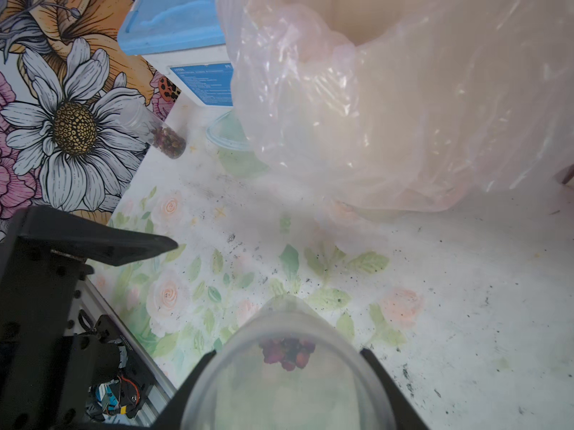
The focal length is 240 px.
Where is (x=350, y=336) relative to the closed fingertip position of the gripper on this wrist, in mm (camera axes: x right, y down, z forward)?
(83, 93, 214)

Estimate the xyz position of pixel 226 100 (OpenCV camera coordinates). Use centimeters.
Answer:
(-12.5, -21.8, 50.3)

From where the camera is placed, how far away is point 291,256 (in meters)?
0.371

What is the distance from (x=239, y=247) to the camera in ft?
1.358

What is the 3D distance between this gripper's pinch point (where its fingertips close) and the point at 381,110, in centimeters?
10.9

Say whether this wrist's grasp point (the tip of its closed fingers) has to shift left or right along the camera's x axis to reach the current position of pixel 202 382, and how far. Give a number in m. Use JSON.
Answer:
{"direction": "left", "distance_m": 0.027}

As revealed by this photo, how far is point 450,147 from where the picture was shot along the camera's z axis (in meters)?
0.135

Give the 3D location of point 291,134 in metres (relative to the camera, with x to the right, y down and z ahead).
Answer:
(0.002, -0.040, 0.131)

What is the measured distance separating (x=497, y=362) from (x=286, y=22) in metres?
0.344

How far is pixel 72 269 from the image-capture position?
0.558 feet

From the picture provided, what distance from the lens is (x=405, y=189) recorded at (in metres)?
0.162

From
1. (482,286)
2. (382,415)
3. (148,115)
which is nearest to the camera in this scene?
(382,415)

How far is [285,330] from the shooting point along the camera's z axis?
0.224 ft

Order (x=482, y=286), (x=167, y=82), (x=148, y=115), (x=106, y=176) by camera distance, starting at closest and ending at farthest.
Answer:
(x=482, y=286)
(x=148, y=115)
(x=106, y=176)
(x=167, y=82)

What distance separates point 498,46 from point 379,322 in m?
0.276

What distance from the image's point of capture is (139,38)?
1.299 feet

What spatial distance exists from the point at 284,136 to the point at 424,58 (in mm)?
70

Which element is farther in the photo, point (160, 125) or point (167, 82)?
point (167, 82)

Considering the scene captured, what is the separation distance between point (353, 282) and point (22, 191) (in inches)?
25.56

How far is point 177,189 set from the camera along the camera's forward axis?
20.40 inches

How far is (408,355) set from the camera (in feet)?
0.915

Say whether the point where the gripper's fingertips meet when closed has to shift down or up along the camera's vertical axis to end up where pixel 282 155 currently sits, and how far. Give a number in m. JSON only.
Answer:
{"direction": "up", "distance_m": 0.088}

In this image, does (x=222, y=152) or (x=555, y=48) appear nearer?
(x=555, y=48)

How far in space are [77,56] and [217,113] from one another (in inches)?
11.01

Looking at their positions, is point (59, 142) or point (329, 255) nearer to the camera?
point (329, 255)

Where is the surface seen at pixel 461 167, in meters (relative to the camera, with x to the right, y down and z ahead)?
(0.103, -0.026, 0.145)

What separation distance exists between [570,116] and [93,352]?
30.4 centimetres
